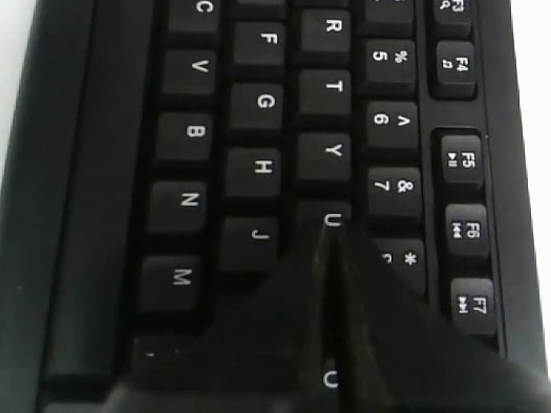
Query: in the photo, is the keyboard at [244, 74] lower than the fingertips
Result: no
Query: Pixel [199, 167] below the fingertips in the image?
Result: no
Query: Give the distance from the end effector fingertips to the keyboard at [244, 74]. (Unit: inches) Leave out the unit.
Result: 2.5
